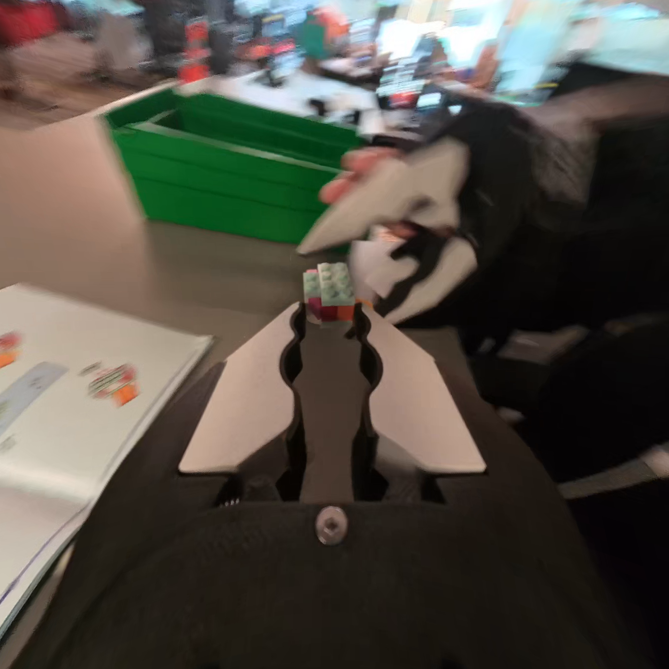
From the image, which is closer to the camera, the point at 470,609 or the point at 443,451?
the point at 470,609

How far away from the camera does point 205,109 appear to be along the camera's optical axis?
1.354 feet

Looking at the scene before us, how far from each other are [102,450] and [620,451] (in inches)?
13.78

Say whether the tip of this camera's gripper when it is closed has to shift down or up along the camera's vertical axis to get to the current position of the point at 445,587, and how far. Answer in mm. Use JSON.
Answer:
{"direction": "down", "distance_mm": 54}

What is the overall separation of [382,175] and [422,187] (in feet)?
0.086

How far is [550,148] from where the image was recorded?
6.42 inches

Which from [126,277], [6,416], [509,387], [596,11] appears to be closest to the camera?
[6,416]

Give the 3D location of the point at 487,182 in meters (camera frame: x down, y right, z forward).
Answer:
(-0.091, 0.091, 0.167)

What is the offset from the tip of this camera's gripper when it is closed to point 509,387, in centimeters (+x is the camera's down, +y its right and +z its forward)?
(8.9, 24.3, 23.7)

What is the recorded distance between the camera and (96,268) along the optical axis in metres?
0.271

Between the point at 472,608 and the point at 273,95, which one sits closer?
the point at 472,608

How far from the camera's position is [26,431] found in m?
0.163

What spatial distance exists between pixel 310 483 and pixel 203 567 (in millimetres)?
152

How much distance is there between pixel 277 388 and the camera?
0.084 metres

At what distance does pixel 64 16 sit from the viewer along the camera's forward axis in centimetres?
418.5

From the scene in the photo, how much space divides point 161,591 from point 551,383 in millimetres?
353

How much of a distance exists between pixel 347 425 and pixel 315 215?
0.246m

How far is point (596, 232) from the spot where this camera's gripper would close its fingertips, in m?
0.305

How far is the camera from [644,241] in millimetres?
256

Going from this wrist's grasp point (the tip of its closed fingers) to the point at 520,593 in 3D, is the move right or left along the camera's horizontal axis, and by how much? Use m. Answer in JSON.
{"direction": "right", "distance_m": 0.028}

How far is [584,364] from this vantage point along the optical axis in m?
0.262

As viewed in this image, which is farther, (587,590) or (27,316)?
(27,316)

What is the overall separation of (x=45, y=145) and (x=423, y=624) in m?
0.653

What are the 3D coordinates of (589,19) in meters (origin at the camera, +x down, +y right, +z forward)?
(-4.387, 3.557, 3.911)

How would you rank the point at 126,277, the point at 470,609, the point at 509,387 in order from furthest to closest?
the point at 509,387 > the point at 126,277 > the point at 470,609

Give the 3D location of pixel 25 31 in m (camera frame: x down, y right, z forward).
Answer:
(-3.942, -4.010, 3.648)

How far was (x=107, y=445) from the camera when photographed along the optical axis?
0.168 metres
